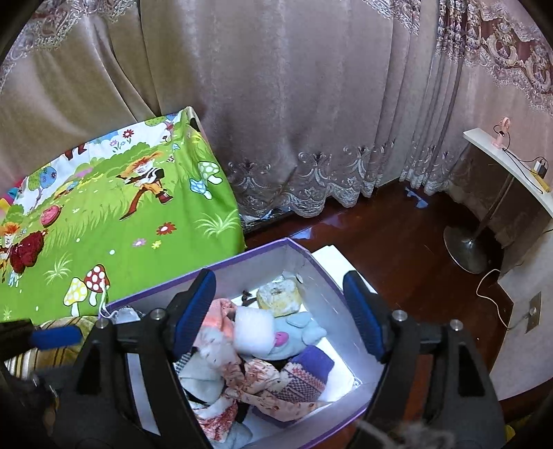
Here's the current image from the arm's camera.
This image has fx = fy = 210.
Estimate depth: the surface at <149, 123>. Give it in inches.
23 inches
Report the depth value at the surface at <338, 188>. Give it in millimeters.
1064 millimeters
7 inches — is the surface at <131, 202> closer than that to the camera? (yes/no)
no
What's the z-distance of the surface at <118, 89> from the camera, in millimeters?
434 millimeters
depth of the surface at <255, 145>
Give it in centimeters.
72 centimeters
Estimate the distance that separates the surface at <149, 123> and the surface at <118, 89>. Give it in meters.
0.18 meters
